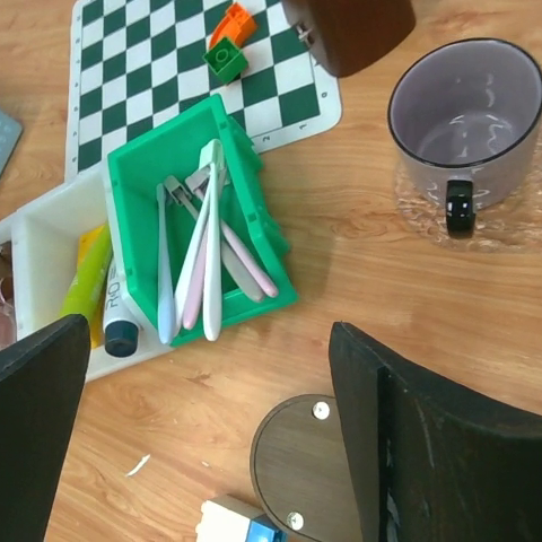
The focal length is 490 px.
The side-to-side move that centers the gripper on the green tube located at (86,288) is one hundred twenty-one millimetres left.
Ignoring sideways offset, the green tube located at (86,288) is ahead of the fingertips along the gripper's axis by one hundred eighty-three millimetres.
